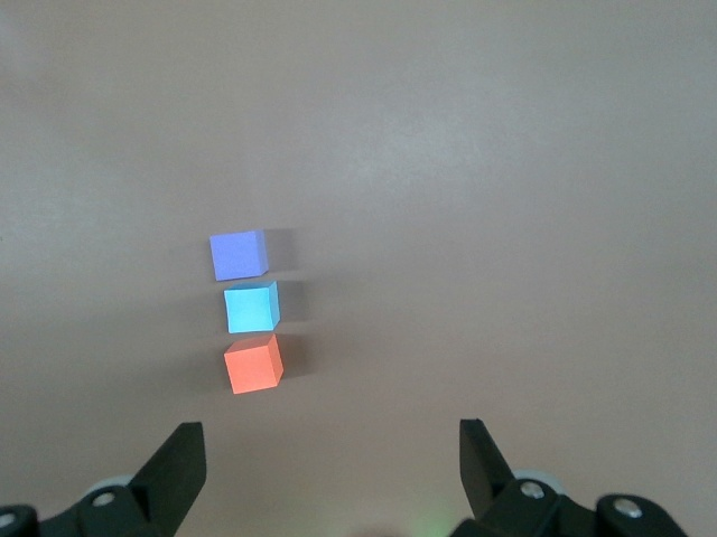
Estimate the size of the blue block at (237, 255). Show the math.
Physical size: about 7.0 cm
Edges: (213, 258), (266, 252)
Size in the image = sqrt((266 - 213)^2 + (258 - 252)^2) = 53 px
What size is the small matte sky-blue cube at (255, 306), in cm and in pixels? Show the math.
Physical size: about 6.9 cm
Edges: (226, 308), (278, 305)
Size in the image = sqrt((278 - 226)^2 + (308 - 305)^2) = 52 px
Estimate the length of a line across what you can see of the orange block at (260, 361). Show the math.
Physical size: about 7.3 cm
Edges: (227, 370), (280, 357)
Size in the image = sqrt((280 - 227)^2 + (370 - 357)^2) = 55 px
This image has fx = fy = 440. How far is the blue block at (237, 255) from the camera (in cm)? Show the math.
Distance = focal length * physical size / size in the image = 440 * 7.0 / 53 = 58.1 cm
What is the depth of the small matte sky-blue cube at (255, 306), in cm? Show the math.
Distance = focal length * physical size / size in the image = 440 * 6.9 / 52 = 58.4 cm
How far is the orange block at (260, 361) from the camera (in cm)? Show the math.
Distance = focal length * physical size / size in the image = 440 * 7.3 / 55 = 58.4 cm
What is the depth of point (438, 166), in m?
0.62
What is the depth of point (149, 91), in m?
0.60
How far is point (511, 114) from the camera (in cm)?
61.3
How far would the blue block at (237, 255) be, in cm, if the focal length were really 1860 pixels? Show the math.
Distance = focal length * physical size / size in the image = 1860 * 7.0 / 53 = 245.7 cm
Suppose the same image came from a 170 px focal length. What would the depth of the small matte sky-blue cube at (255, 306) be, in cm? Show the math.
Distance = focal length * physical size / size in the image = 170 * 6.9 / 52 = 22.6 cm
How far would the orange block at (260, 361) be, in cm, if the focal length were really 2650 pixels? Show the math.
Distance = focal length * physical size / size in the image = 2650 * 7.3 / 55 = 351.7 cm
